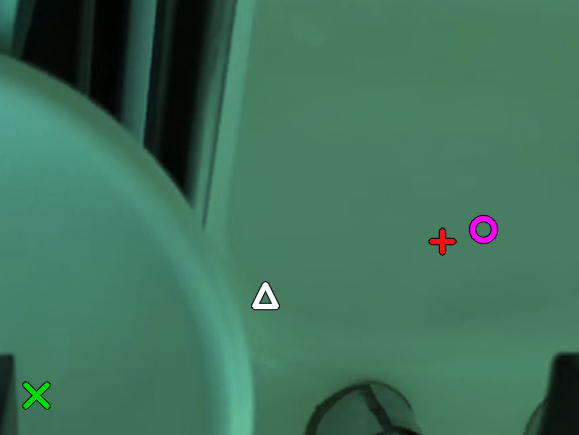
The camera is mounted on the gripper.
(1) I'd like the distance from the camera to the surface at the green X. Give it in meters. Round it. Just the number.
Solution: 0.22
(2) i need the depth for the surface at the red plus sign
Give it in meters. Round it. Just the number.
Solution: 0.60
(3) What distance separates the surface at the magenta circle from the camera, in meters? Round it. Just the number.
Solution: 0.60
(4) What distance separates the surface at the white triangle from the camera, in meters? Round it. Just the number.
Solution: 0.57
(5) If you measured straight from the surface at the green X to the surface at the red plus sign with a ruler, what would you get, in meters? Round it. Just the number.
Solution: 0.40
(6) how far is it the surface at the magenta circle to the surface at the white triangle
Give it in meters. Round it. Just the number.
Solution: 0.13
